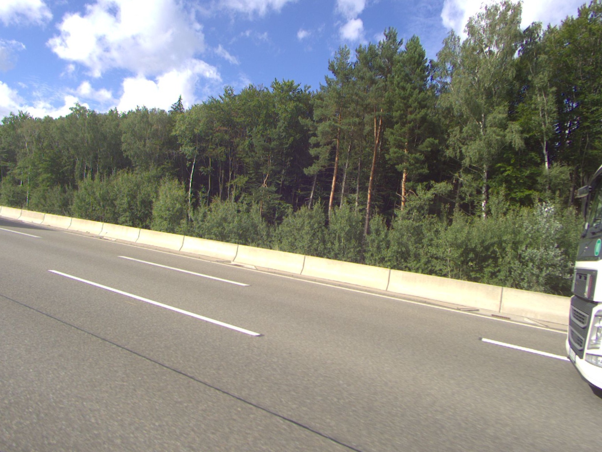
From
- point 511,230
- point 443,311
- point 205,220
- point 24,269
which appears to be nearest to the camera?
point 24,269

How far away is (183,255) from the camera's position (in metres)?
17.2

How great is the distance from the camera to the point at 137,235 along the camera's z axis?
20419mm

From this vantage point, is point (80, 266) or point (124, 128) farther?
point (124, 128)

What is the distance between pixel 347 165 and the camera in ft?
145

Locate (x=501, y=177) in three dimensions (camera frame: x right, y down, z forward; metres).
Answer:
(16.82, -3.91, 32.01)

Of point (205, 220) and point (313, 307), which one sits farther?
point (205, 220)

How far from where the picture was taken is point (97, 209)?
1923 inches

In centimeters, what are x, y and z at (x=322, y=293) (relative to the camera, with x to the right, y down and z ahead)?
(62, 191, 1088)

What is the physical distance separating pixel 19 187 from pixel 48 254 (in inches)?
2737

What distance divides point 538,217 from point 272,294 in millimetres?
24284

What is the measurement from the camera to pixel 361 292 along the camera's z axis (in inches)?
483

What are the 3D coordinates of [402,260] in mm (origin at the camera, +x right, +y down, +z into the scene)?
(7869, 2621, 29318)

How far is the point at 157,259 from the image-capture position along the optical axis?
13.9 m

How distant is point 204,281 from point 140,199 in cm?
4096

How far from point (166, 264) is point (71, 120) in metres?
58.1

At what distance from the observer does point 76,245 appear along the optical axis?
1522cm

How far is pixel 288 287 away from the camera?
440 inches

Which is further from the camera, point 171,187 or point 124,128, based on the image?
point 124,128

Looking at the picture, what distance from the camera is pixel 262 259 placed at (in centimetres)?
1619

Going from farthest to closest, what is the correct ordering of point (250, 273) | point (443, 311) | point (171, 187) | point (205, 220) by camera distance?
1. point (171, 187)
2. point (205, 220)
3. point (250, 273)
4. point (443, 311)

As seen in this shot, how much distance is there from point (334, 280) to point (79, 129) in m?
60.2

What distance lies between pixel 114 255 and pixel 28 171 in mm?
62546
